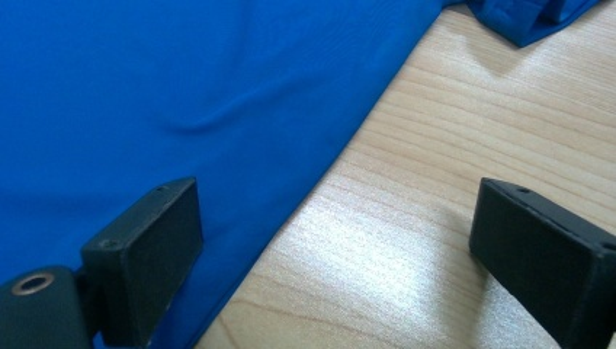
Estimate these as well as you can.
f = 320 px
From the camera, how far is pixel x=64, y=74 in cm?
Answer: The z-distance from the camera to pixel x=64, y=74 is 13.6 cm.
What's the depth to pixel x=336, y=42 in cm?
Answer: The camera is separated from pixel x=336, y=42 by 14.2 cm.
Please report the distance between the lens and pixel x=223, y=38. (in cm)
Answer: The distance from the camera to pixel x=223, y=38 is 14.4 cm.
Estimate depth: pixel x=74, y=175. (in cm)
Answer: Pixel x=74, y=175 appears at a camera distance of 11.4 cm.
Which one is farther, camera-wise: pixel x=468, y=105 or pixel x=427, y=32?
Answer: In this photo, of pixel x=468, y=105 and pixel x=427, y=32, the more distant one is pixel x=427, y=32.
